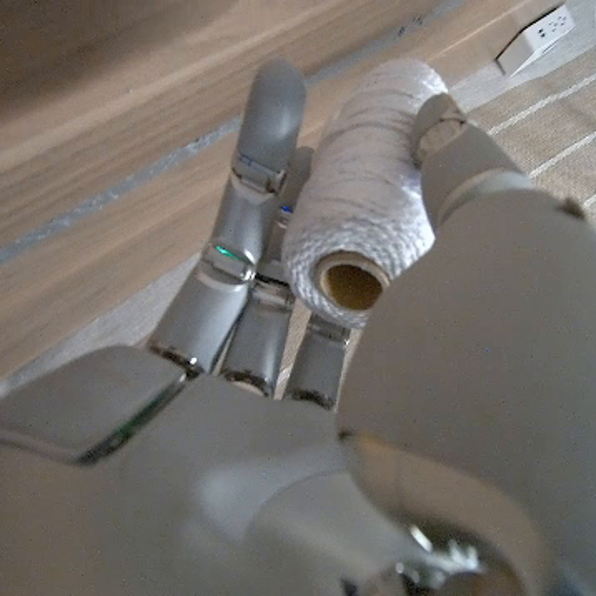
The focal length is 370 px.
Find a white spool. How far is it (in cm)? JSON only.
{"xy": [355, 210], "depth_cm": 10.3}
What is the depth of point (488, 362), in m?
0.054
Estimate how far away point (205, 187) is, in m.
0.367
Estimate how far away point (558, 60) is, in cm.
77.1
